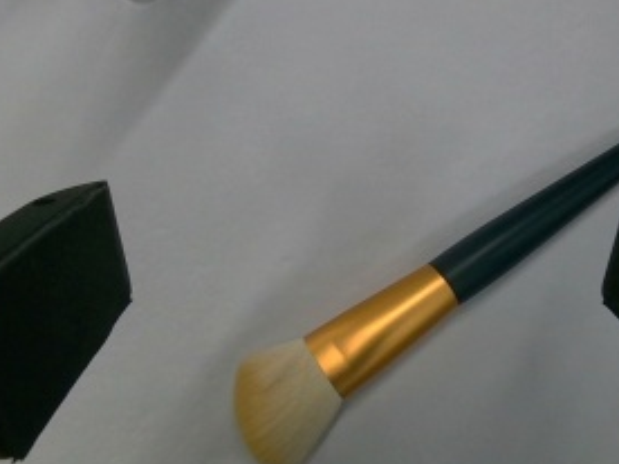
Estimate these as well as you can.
What's the camera's distance to the spot at pixel [265, 187]? Report lengths in cm. A rough figure will do. Just the number.
17
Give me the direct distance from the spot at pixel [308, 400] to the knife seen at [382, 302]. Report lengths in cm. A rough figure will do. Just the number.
no knife in view
Locate the makeup brush with one point.
[425, 314]
